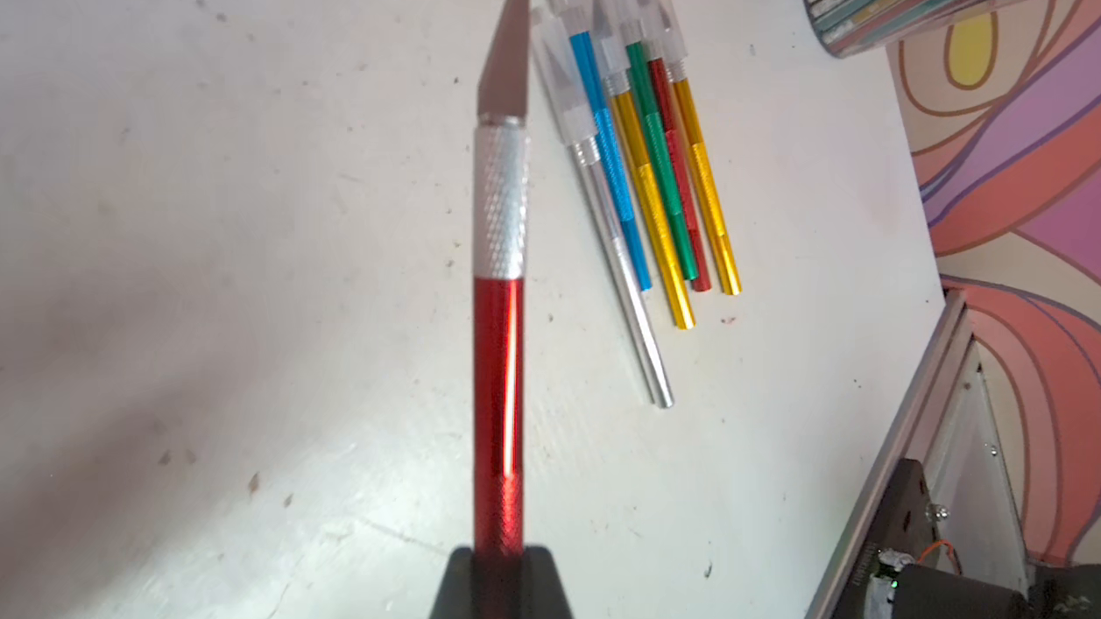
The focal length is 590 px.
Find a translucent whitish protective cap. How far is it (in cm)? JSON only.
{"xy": [552, 50], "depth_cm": 20.4}
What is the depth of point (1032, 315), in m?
0.487
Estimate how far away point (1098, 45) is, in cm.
39.8
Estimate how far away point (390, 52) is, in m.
0.168
